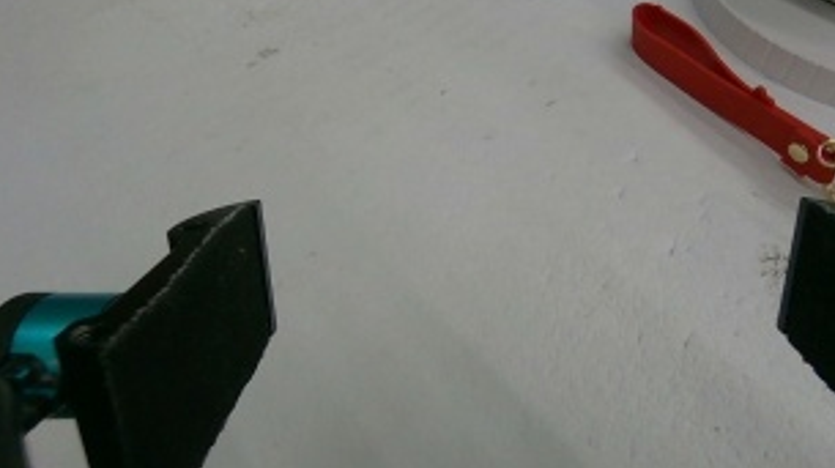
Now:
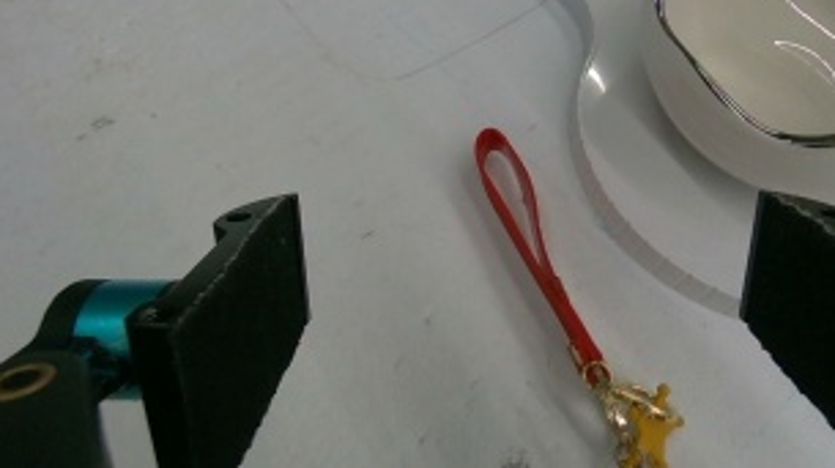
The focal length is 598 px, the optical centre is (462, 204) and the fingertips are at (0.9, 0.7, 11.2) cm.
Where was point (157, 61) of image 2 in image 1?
[305, 8]
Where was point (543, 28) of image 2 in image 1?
out of view
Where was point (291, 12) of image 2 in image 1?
out of view
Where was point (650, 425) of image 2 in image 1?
out of view
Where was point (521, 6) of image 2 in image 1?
out of view
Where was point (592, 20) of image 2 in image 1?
out of view
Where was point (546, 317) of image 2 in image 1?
[746, 142]
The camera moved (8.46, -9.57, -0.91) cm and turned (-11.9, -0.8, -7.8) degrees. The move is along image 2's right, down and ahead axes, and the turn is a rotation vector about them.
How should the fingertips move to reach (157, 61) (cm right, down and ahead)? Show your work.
Same point in image 1: (305, 8)
Lens distortion: small
Corrected for the turn = (305, 8) rotated by (11.9, 0.8, 7.8) degrees = (338, -162)
Shift in y = -162 − 61 = -223 px
Pixels from centre = -162 − 204 = -366 px
Depth = (focal length × move down − pixels from centre × move ahead) ÷ shift = (598 × (-9.57) − (-366) × (-0.91)) ÷ (-223) = (-5722.86 − 333.06) ÷ (-223) = -6055.92 ÷ (-223) = 27.2 cm
Right of the camera = (x − centre x) × depth ÷ focal length = (157 − 462) × 27.2 ÷ 598 = -13.9 cm
Down from the camera = (y − centre y) × depth ÷ focal length = (61 − 204) × 27.2 ÷ 598 = -6.5 cm
From the fingertips = (right, down, depth) − fingertips = (-13.9, -6.5, 27.2) − (0.9, 0.7, 11.2) = (-14.8, -7.2, 16.0) cm
Between the fingers? no
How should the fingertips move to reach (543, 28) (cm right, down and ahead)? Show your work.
Same point in image 1: out of view, so can't triangulate
Depth by eye ≈ 29.4 cm
Right of the camera = (x − centre x) × depth ÷ focal length = (543 − 462) × 29.4 ÷ 598 = 4.0 cm
Down from the camera = (y − centre y) × depth ÷ focal length = (28 − 204) × 29.4 ÷ 598 = -8.7 cm
From the fingertips = (right, down, depth) − fingertips = (4.0, -8.7, 29.4) − (0.9, 0.7, 11.2) = (3.1, -9.4, 18.2) cm
Between the fingers? no
